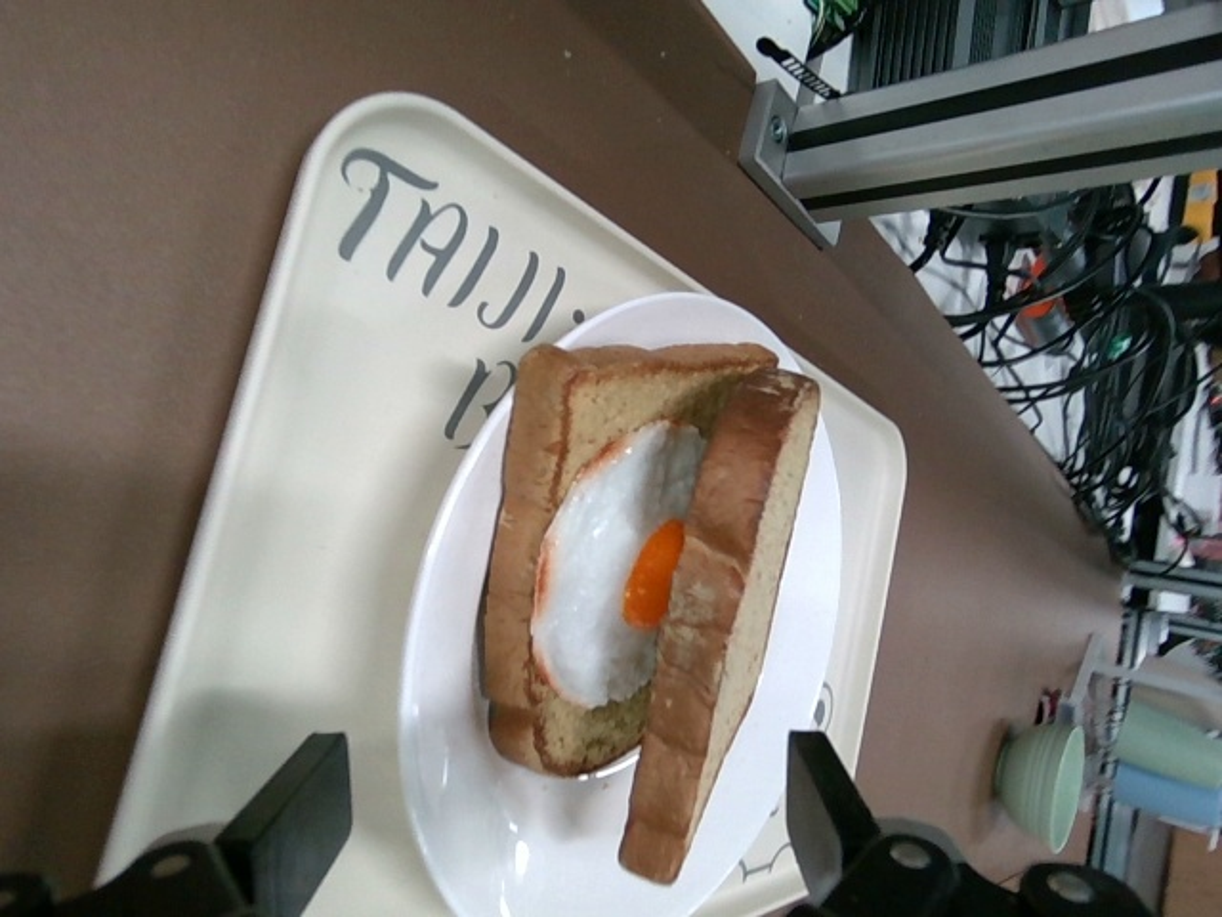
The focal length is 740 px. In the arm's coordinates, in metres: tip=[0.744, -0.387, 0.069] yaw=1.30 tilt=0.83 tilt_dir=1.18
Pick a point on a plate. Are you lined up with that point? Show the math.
Plate: at (480, 805)
Spot straight below the gripper: (448, 683)
Error right in the picture ≈ 0.013 m
Error up in the picture ≈ -0.045 m
Picture right, in the arm's axes = (cos(yaw), sin(yaw)) = (cos(1.30), sin(1.30)) = (0.267, 0.964)
Picture up, in the arm's axes = (-sin(yaw), cos(yaw)) = (-0.964, 0.267)
Move = error right × picture right + error up × picture up = 0.013 × (0.267, 0.964) + (-0.045) × (-0.964, 0.267) = (0.047, 0.001) m
New position = tip + move = (0.744, -0.387) + (0.047, 0.001) = (0.791, -0.386) m
Distance to move = √(0.047² + 0.001²) = 0.047 m
Lined up (within 0.02 m)? 0.047 ≥ 0.02, so no
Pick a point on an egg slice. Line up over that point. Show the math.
Egg slice: at (611, 575)
Spot straight below the gripper: (448, 683)
Error right in the picture ≈ 0.040 m
Error up in the picture ≈ 0.024 m
Picture right, in the arm's axes = (cos(yaw), sin(yaw)) = (cos(1.30), sin(1.30)) = (0.267, 0.964)
Picture up, in the arm's axes = (-sin(yaw), cos(yaw)) = (-0.964, 0.267)
Move = error right × picture right + error up × picture up = 0.040 × (0.267, 0.964) + 0.024 × (-0.964, 0.267) = (-0.012, 0.045) m
New position = tip + move = (0.744, -0.387) + (-0.012, 0.045) = (0.732, -0.342) m
Distance to move = √((-0.012)² + 0.045²) = 0.047 m
Lined up before the move (within 0.02 m)? 0.047 ≥ 0.02, so no
